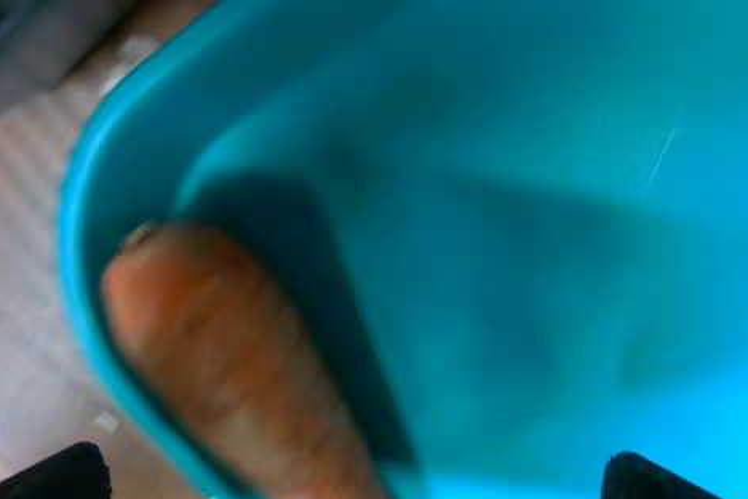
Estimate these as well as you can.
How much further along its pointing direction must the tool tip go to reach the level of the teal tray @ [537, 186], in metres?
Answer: 0.023 m
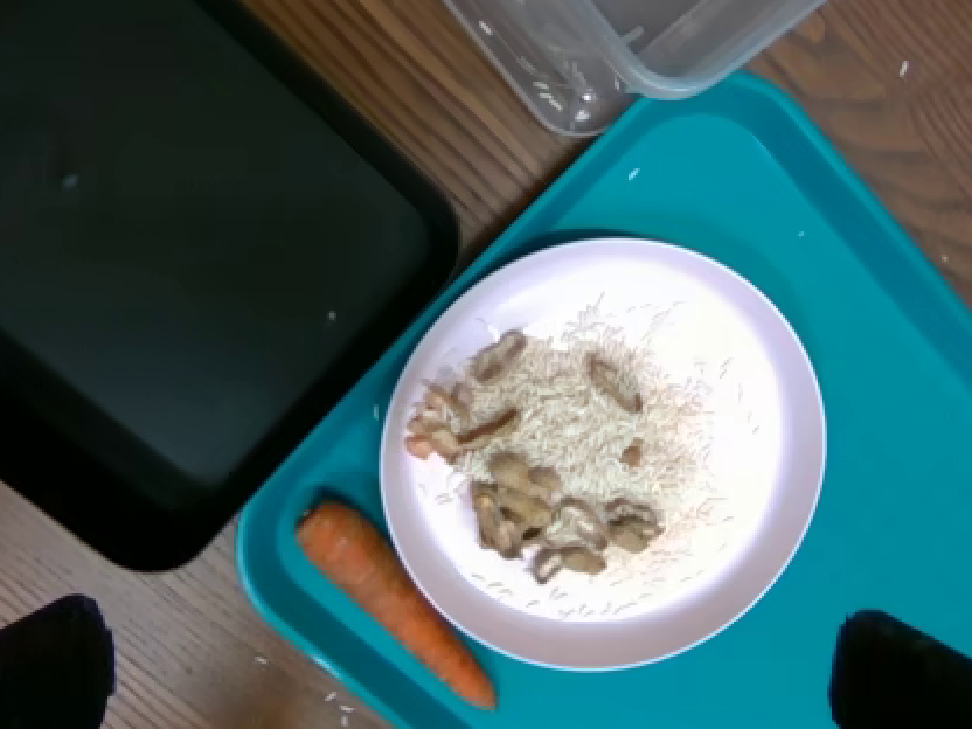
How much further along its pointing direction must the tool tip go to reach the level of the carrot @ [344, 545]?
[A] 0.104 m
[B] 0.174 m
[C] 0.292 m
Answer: B
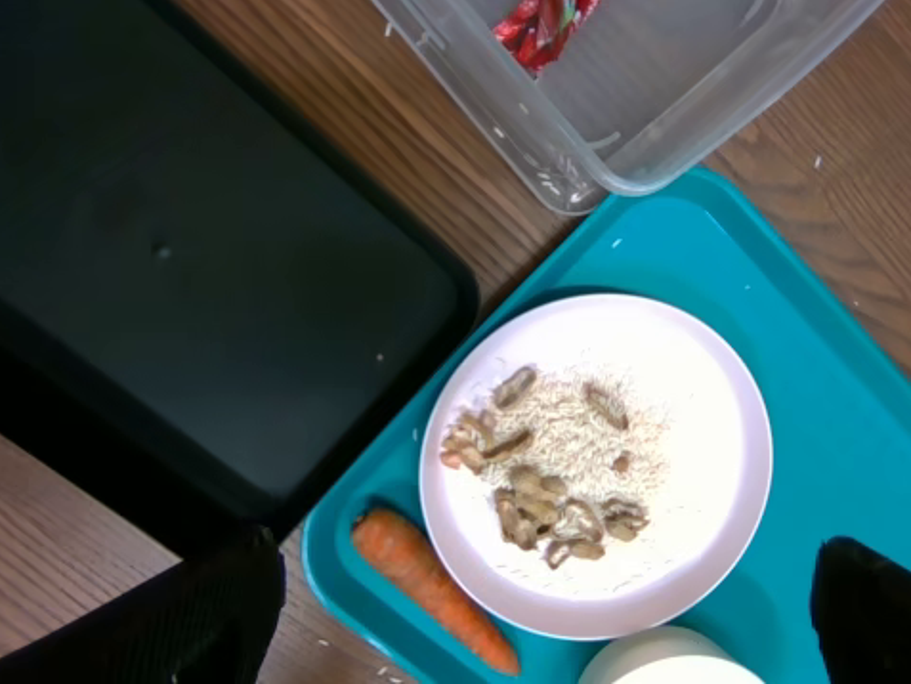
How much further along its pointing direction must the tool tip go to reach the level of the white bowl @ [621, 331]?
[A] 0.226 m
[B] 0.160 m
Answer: A
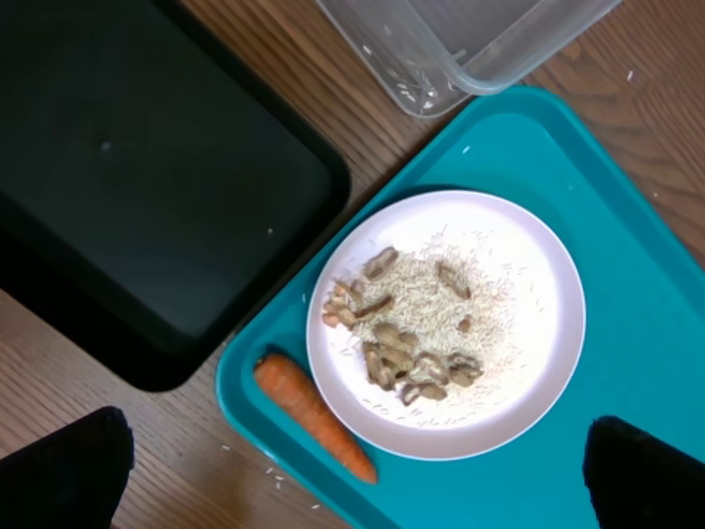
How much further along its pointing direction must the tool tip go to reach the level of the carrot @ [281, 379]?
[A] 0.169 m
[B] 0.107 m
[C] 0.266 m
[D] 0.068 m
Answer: A
